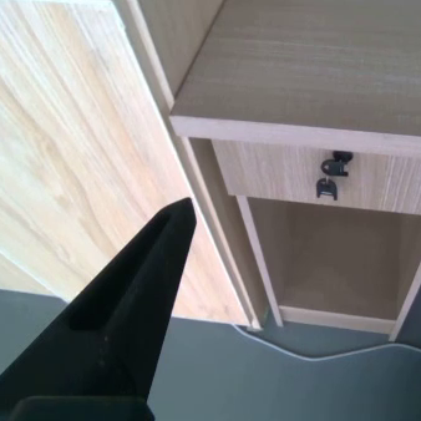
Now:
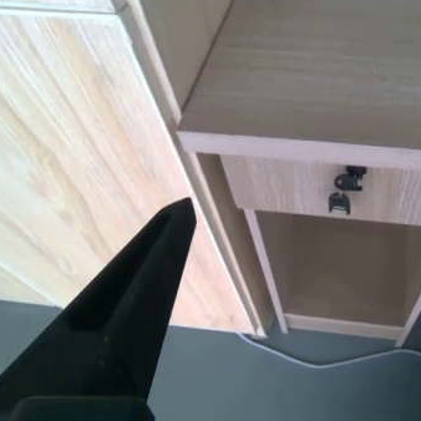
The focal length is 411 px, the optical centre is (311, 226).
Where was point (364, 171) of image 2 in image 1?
[350, 156]
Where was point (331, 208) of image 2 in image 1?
[319, 194]
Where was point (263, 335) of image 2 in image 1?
[258, 327]
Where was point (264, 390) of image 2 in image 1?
[258, 381]
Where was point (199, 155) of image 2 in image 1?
[192, 139]
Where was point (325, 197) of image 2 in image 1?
[313, 183]
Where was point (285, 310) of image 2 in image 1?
[280, 302]
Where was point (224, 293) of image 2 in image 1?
[219, 282]
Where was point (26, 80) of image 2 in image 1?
[25, 64]
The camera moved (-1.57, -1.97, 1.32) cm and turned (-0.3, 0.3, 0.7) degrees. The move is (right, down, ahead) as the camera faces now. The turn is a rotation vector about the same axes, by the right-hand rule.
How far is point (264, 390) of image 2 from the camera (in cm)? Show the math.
Match in image 1: (258, 381)
Lens distortion: small
Without the rotation = (258, 381) rotated by (0.3, -0.3, -0.7) degrees = (258, 379)
Parallax in y = 379 - 390 = -11 px
Pixels from centre = 379 - 226 = 153 px
Depth = (focal length * move down - pixels from centre * move ahead) / parallax = (411 * (-1.97) - 153 * 1.32) / (-11) = (-809.67 - 201.96) / (-11) = -1011.63 / (-11) = 92.0 cm
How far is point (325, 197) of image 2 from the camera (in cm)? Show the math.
Match in image 1: (313, 183)
Lens distortion: small
Without the rotation = (313, 183) rotated by (0.3, -0.3, -0.7) degrees = (310, 181)
Parallax in y = 181 - 197 = -16 px
Pixels from centre = 181 - 226 = -45 px
Depth = (focal length * move down - pixels from centre * move ahead) / parallax = (411 * (-1.97) - (-45) * 1.32) / (-16) = (-809.67 - (-59.4)) / (-16) = -750.27 / (-16) = 46.9 cm
